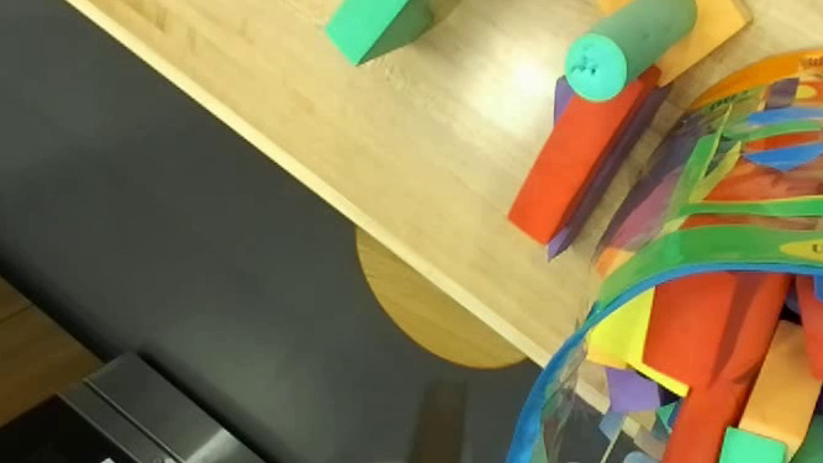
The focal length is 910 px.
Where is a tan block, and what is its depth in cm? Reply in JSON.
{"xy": [710, 3], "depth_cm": 58.4}
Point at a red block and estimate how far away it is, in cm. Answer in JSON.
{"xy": [584, 157], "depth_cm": 61.0}
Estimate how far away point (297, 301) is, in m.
2.432
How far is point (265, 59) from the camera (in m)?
0.805
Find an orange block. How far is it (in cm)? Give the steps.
Position in the image: (781, 388)
Edges: (758, 375), (817, 400)
Size in the image = √((817 − 758)² + (400 − 375)²) = 64 px
Physical size ≈ 3.8 cm
Distance from the camera = focal length × physical size / size in the image = 910 × 3.8 / 64 = 54.0 cm
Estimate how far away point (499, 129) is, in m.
0.728
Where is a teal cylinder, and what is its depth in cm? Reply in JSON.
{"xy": [633, 41], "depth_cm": 50.2}
